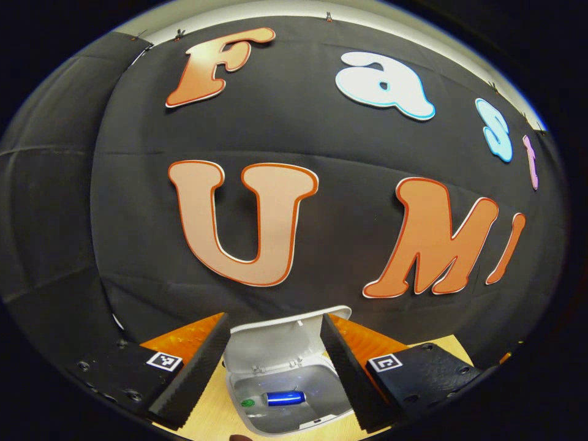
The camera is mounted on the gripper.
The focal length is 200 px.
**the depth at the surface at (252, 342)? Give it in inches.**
About 8.9 inches

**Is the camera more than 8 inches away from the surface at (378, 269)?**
Yes

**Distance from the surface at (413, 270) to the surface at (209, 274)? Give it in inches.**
About 20.4 inches

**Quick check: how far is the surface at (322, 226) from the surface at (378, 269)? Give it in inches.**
About 7.1 inches

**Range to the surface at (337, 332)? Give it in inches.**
About 4.3 inches

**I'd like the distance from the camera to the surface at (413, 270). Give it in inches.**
About 15.9 inches

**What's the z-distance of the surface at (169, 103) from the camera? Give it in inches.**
About 13.6 inches

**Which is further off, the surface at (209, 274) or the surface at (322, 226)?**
The surface at (209, 274)

